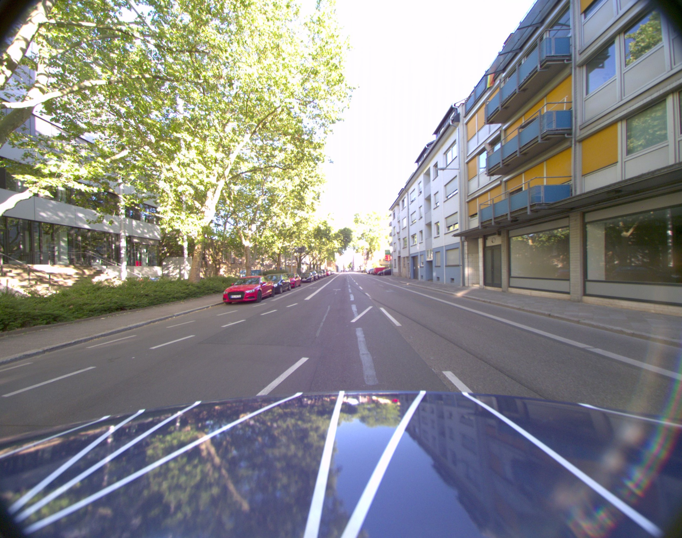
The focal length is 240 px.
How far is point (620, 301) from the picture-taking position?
7638mm

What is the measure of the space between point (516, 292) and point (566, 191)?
5291 mm

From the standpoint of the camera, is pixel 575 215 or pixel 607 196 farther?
pixel 575 215

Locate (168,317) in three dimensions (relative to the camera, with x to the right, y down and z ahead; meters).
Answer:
(-6.77, 1.79, 9.31)

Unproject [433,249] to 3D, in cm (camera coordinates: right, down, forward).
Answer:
(900, -214, 2376)

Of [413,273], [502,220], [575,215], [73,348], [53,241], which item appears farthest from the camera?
[413,273]

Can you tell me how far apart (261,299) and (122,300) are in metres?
5.62

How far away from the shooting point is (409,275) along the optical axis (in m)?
32.3

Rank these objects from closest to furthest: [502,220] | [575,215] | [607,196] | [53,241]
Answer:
[607,196] < [575,215] < [502,220] < [53,241]

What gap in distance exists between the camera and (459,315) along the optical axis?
8.63 m

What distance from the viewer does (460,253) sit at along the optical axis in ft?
59.6

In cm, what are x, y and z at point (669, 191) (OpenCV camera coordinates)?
(860, -211, 630)

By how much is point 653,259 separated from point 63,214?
3840cm

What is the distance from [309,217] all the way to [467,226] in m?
20.1

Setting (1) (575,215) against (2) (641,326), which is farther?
(1) (575,215)

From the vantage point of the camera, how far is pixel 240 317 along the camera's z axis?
9159mm

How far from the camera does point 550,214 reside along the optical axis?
9398 millimetres

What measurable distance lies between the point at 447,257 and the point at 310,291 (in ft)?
39.6

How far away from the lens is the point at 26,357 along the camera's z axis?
5.19 metres

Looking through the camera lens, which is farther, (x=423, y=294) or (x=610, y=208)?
(x=423, y=294)

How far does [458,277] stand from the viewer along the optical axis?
60.6 ft

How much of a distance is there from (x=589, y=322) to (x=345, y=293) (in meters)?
12.1

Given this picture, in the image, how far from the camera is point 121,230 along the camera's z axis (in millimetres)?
18986
